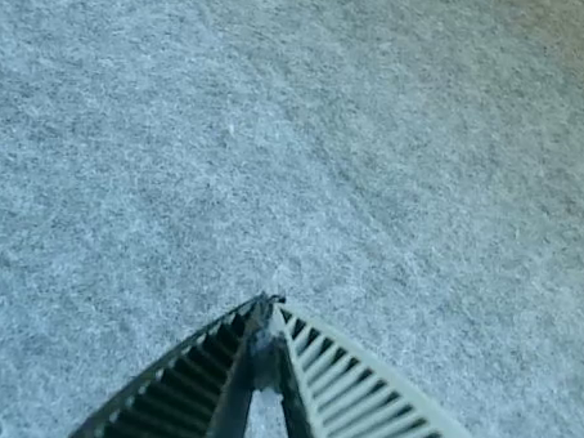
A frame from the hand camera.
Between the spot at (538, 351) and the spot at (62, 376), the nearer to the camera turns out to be the spot at (62, 376).
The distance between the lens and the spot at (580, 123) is 0.322 metres.
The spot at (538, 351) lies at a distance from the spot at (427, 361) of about 0.054 metres.
